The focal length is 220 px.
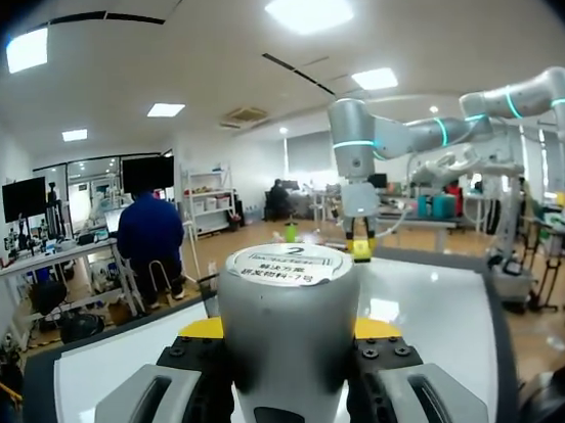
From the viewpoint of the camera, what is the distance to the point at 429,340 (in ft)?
0.814

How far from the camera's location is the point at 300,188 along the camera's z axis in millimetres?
5830

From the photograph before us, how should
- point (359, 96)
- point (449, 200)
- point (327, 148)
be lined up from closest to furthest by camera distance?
point (449, 200) → point (359, 96) → point (327, 148)

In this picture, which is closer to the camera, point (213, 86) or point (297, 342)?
point (297, 342)

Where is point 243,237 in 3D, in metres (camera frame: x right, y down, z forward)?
(-0.809, 0.529, 4.374)

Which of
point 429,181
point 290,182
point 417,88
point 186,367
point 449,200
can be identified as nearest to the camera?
point 186,367

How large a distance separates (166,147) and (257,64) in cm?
368.0

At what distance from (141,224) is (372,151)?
1.379 metres

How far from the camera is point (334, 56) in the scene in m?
2.141

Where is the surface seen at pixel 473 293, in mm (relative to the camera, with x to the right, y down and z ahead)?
(448, 187, 333)

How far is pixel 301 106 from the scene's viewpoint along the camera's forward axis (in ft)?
13.243

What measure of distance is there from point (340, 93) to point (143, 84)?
124.38 inches

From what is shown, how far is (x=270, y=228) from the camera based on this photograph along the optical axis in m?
5.045

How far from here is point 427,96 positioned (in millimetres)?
2744

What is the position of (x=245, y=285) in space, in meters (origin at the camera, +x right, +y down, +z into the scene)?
(-0.012, 0.024, 0.067)

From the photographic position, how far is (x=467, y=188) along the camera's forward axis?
334.1cm

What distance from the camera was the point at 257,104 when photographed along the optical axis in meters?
3.746

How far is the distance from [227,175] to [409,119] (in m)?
4.602

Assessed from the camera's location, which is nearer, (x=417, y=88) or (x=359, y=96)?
(x=417, y=88)

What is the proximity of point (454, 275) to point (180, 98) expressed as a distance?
3873mm

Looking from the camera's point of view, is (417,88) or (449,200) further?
(417,88)

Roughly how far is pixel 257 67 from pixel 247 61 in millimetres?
225

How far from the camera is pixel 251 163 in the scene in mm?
5708
